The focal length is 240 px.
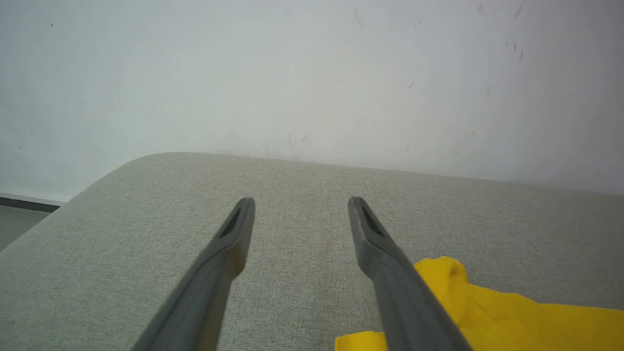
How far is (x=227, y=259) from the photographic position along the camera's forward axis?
2.97 inches

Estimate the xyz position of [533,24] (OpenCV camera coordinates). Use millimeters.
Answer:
(381, -245, 390)

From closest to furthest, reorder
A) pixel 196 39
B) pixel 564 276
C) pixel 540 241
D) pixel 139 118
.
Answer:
1. pixel 564 276
2. pixel 540 241
3. pixel 196 39
4. pixel 139 118

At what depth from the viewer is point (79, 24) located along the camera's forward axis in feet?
1.57

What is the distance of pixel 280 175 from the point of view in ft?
1.26

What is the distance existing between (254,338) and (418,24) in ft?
1.64

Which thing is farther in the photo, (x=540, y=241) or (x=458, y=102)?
(x=458, y=102)

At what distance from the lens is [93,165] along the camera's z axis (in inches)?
26.45

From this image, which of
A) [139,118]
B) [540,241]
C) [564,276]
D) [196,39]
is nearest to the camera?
[564,276]

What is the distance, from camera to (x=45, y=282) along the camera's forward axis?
0.21 metres

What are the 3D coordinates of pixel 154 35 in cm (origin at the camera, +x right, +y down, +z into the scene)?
(-31.1, -26.8, 47.5)

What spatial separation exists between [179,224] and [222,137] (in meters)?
0.34

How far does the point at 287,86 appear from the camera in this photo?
0.50 meters

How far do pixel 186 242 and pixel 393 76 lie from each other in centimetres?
43.8

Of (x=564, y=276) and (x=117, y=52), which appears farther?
(x=117, y=52)

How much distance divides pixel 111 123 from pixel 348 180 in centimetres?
61.1

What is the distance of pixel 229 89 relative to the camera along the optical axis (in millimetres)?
516

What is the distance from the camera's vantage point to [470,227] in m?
0.28

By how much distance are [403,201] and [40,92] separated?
87.0cm

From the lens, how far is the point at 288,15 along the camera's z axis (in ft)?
1.42

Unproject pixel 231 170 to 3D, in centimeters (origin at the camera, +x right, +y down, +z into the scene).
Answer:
(-13.0, 0.3, 40.1)

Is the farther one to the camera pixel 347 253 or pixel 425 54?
pixel 425 54

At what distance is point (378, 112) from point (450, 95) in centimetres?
14.1
